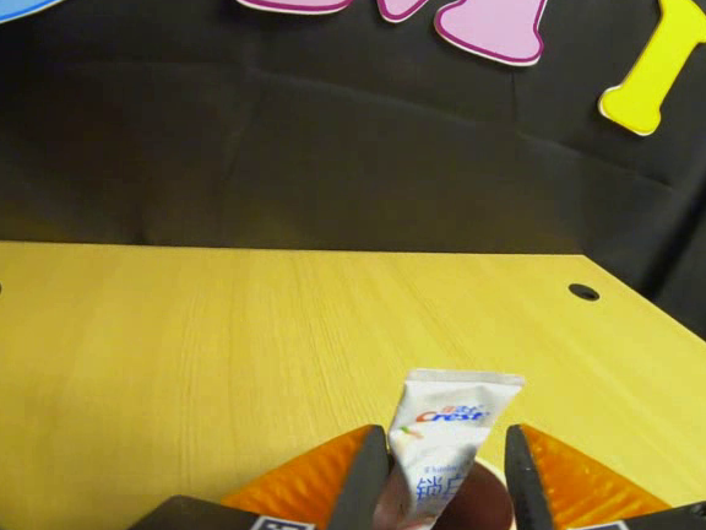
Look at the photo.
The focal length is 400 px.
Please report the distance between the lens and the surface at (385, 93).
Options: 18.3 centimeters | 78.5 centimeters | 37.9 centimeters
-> 37.9 centimeters
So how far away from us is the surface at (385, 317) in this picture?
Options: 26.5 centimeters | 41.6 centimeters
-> 41.6 centimeters
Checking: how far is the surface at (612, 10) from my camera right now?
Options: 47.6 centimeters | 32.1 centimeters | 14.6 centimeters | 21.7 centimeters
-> 32.1 centimeters
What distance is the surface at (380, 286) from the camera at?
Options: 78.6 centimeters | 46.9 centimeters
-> 46.9 centimeters
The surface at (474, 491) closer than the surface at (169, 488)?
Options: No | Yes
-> Yes
